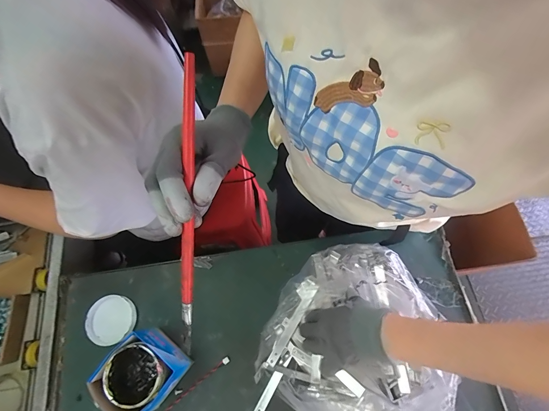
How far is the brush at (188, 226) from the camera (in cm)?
25.2
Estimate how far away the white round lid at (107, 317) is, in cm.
54.0
